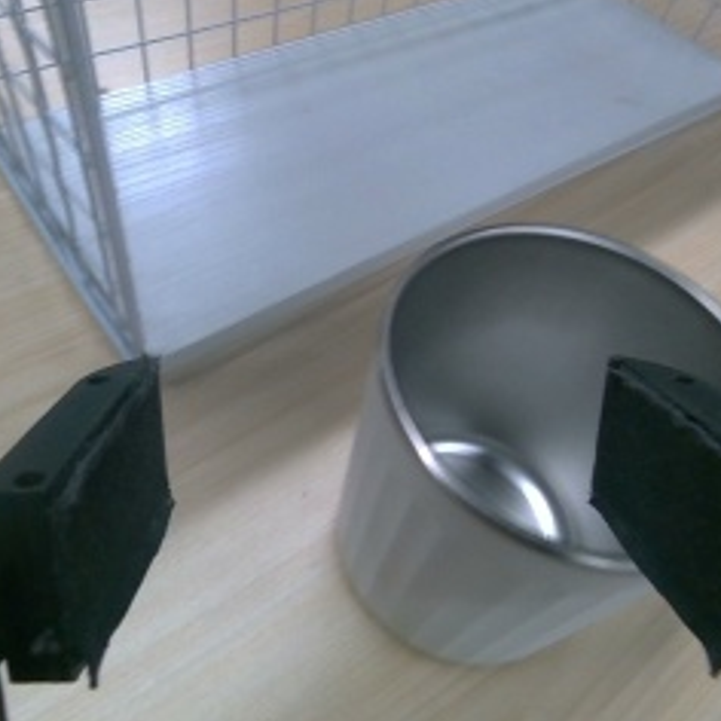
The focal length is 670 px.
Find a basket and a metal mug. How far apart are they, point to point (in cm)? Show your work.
Basket: at (248, 139), depth ≈ 30.9 cm
Metal mug: at (487, 563), depth ≈ 13.0 cm
Offset in the image plane ≈ 15.7 cm
Depth offset = 30.9 - 13.0 = 17.9 cm
Distance = √(offset in the image plane² + depth offset²) = √(15.7² + 17.9²) = 23.8 cm
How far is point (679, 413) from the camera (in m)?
0.08
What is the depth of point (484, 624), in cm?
15.7
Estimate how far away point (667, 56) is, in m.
0.40
